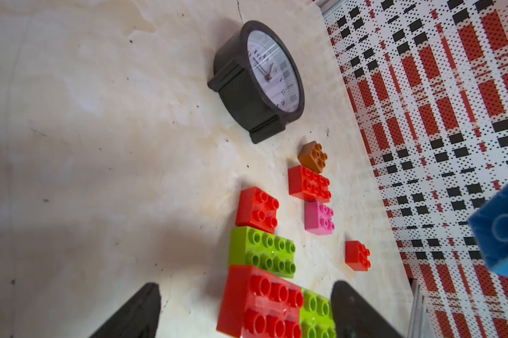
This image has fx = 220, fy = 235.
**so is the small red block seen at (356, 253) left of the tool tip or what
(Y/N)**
N

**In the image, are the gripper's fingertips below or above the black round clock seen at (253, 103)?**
below

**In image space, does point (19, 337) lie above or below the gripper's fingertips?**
below

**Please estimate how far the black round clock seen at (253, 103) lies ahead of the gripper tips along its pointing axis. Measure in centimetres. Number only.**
14.8

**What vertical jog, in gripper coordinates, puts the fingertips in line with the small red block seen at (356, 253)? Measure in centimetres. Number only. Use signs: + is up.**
-15.4

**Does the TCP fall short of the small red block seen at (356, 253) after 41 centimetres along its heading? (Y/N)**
N

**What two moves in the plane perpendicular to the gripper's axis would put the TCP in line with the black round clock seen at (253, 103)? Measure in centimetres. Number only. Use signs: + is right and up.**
[0.8, 4.7]

